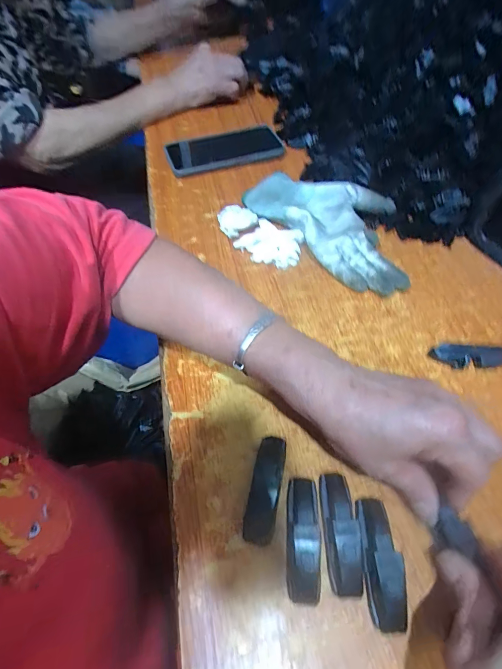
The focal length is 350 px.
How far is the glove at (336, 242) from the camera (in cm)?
40.3
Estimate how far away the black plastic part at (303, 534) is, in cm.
23.6
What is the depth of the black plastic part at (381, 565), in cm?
22.7
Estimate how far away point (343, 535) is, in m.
0.226
